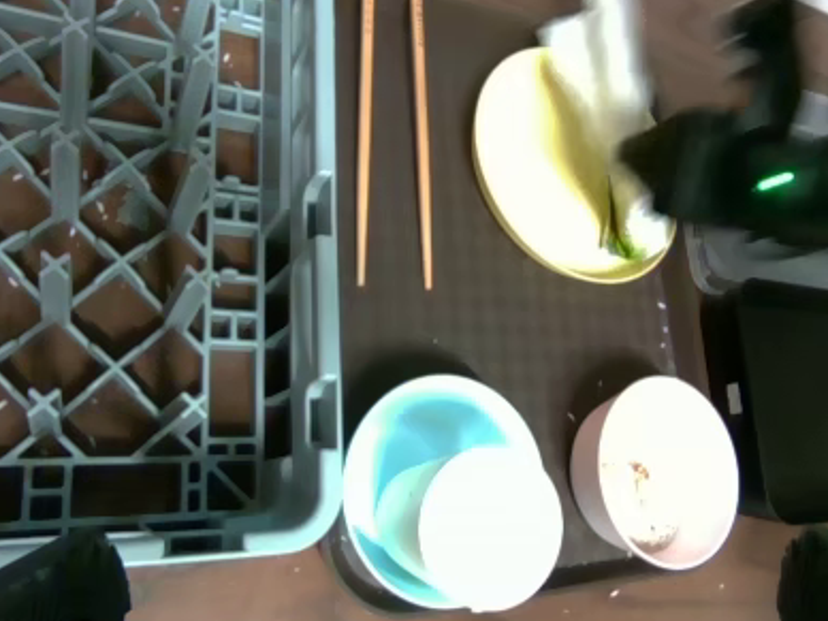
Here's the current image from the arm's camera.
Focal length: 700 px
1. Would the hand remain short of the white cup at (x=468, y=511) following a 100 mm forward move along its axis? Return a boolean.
true
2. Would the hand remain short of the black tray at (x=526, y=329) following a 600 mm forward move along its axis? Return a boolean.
false
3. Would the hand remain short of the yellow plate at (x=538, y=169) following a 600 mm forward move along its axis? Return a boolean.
false
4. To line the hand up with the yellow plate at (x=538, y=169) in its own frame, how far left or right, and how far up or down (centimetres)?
The in-plane displacement from the gripper axis to the yellow plate at (x=538, y=169) amounts to 6.9 cm to the right and 5.1 cm down.
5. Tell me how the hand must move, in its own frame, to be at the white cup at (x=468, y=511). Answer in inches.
Using the gripper's own axes, the move from the fingertips to the white cup at (x=468, y=511) is 0.5 in to the right, 5.8 in down and 7.1 in forward.
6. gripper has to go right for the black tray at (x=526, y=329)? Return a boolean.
true
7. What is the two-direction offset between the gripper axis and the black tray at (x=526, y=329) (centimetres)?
The alignment correction needed for the black tray at (x=526, y=329) in the end effector's frame is 5.6 cm to the right and 13.9 cm down.
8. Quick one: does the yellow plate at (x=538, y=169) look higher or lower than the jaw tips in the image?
The yellow plate at (x=538, y=169) is higher in the image.
